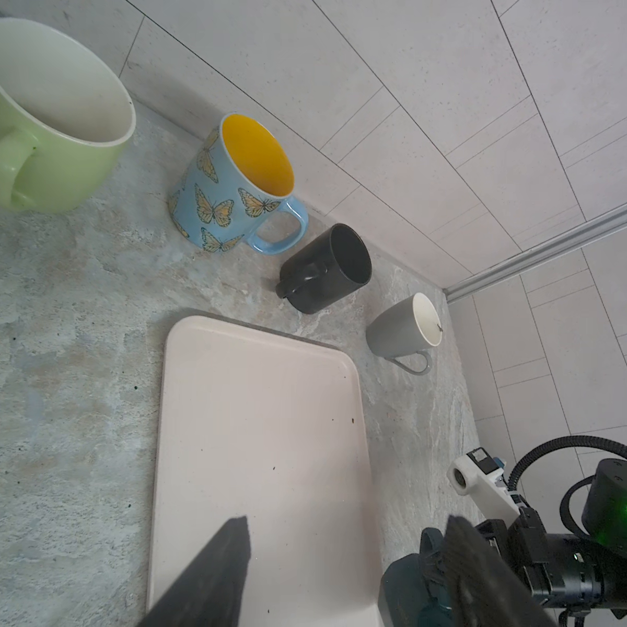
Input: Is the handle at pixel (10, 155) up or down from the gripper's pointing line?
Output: up
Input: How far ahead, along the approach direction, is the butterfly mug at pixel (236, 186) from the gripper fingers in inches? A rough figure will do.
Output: 11
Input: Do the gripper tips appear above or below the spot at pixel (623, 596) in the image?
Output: above
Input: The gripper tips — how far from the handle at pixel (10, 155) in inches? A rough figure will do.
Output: 11
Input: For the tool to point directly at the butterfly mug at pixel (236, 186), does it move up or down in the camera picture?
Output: up
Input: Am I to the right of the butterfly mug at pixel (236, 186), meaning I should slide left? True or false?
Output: true
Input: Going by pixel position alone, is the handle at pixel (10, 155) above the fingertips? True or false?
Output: true
